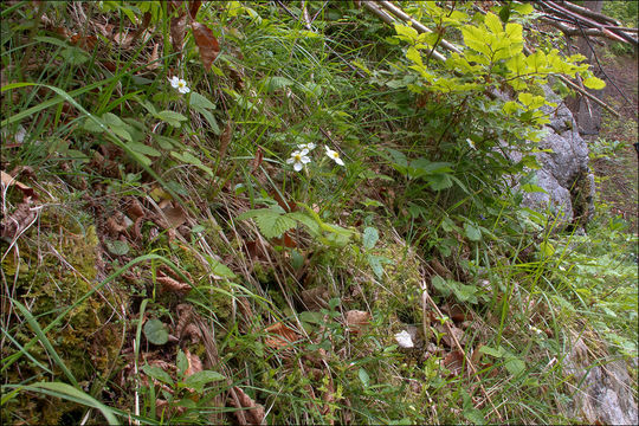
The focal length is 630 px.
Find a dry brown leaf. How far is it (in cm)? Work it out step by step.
Position in the image: (206, 44)
Edges: (197, 21), (210, 69)
Span in pixels = sqrt((210 - 197)^2 + (69 - 21)^2) = 50 px
Real span ≈ 6.1 cm
Distance from the camera = focal length * real span / span in pixels = 630 * 6.1 / 50 = 76.9 cm
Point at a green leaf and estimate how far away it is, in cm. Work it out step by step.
Position in the image: (202, 380)
Edges: (185, 383), (223, 375)
Span in pixels = sqrt((223 - 185)^2 + (383 - 375)^2) = 39 px
Real span ≈ 4.2 cm
Distance from the camera = focal length * real span / span in pixels = 630 * 4.2 / 39 = 67.8 cm
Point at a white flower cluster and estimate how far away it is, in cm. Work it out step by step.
Position in the image: (305, 159)
Edges: (286, 160), (339, 154)
Span in pixels = sqrt((339 - 286)^2 + (160 - 154)^2) = 53 px
Real span ≈ 7.8 cm
Distance from the camera = focal length * real span / span in pixels = 630 * 7.8 / 53 = 92.7 cm
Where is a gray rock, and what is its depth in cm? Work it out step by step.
Position in the image: (562, 167)
Edges: (548, 86), (567, 221)
Span in pixels = sqrt((567 - 548)^2 + (221 - 86)^2) = 136 px
Real span ≈ 37.6 cm
Distance from the camera = focal length * real span / span in pixels = 630 * 37.6 / 136 = 174.2 cm
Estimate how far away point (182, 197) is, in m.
0.874
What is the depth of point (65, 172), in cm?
75.5
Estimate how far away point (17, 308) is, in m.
0.649
